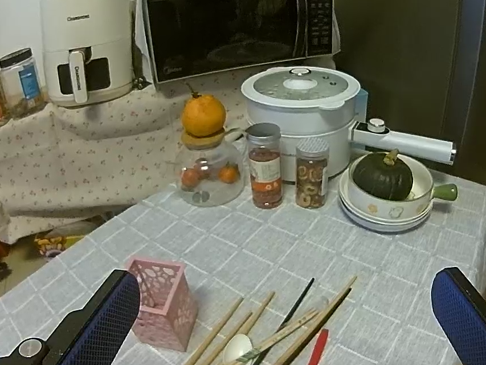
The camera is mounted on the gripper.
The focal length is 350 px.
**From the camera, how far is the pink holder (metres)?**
about 0.350 meters

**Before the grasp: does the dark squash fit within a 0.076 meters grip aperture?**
nope

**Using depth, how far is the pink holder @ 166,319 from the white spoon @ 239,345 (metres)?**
about 0.103 meters

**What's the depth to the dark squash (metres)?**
about 0.548 meters

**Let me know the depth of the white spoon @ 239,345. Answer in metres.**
about 0.398 meters

